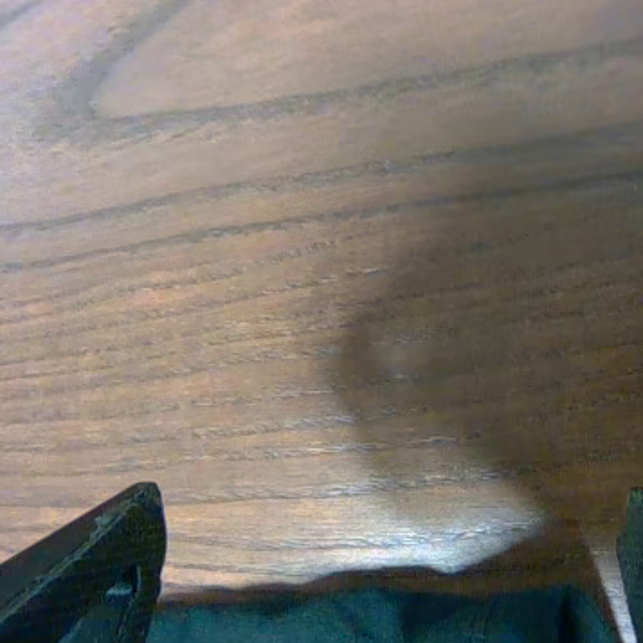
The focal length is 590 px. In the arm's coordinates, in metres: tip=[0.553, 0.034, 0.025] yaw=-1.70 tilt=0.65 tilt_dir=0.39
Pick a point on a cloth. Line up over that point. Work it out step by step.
Cloth: at (546, 618)
Where the gripper would land: (443, 503)
Error right in the picture ≈ 0.022 m
Error up in the picture ≈ -0.019 m
Picture right, in the arm's axes = (cos(yaw), sin(yaw)) = (cos(-1.70), sin(-1.70)) = (-0.129, -0.992)
Picture up, in the arm's axes = (-sin(yaw), cos(yaw)) = (0.992, -0.129)
Move = error right * picture right + error up * picture up = 0.022 * (-0.129, -0.992) + (-0.019) * (0.992, -0.129) = (-0.022, -0.019) m
Target = tip + move = (0.553, 0.034) + (-0.022, -0.019) = (0.531, 0.015) m
Length of the move = sqrt((-0.022)^2 + (-0.019)^2) = 0.029 m
Lined up before the move (within 0.02 m)? 0.029 >= 0.02, so no
